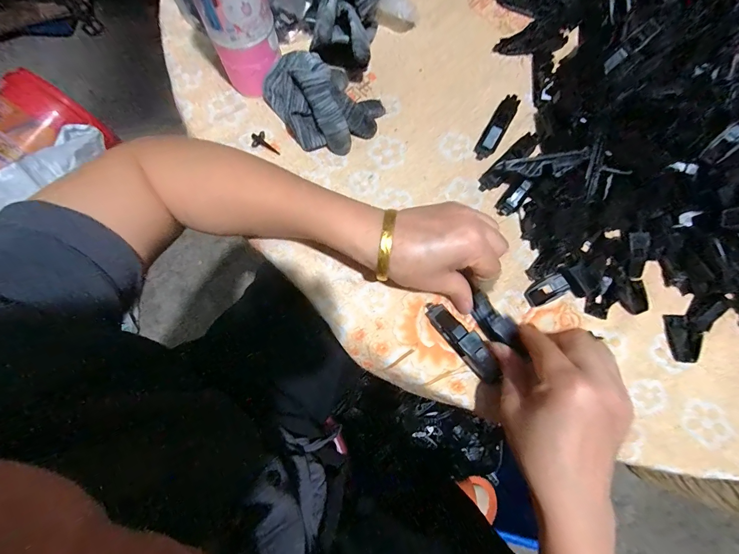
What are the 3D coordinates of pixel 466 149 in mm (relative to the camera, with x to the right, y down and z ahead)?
(100, -131, 344)

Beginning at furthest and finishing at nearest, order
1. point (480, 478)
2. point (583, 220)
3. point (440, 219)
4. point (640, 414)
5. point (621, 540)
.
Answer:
1. point (621, 540)
2. point (480, 478)
3. point (583, 220)
4. point (640, 414)
5. point (440, 219)

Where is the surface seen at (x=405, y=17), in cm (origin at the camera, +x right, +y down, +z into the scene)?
(4.0, -28.2, 36.4)

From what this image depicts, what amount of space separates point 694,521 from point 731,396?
92.2 cm

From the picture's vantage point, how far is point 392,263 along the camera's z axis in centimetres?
24.2

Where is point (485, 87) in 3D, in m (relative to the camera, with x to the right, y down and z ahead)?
(0.126, -0.207, 0.365)

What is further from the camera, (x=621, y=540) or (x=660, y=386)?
(x=621, y=540)

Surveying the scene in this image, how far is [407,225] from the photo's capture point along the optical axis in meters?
0.241

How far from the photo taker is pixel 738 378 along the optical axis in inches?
11.22

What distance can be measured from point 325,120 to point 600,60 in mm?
285

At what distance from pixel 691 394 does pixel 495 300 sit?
17.7 cm

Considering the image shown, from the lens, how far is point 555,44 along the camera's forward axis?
377 millimetres

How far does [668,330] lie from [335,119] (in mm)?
354

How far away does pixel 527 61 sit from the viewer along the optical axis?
372 millimetres

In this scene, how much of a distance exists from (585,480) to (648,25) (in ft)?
1.425

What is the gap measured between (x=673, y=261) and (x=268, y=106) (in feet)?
1.351

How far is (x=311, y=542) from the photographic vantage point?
34.8 centimetres

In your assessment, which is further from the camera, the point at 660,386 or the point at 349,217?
the point at 660,386

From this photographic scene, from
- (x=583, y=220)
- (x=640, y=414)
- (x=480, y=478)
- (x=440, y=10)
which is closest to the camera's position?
(x=640, y=414)

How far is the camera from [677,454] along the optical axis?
27.0cm

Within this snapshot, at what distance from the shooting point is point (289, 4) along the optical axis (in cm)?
34.0

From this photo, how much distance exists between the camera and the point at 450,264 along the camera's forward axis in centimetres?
24.3

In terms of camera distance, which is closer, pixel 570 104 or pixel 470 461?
pixel 570 104
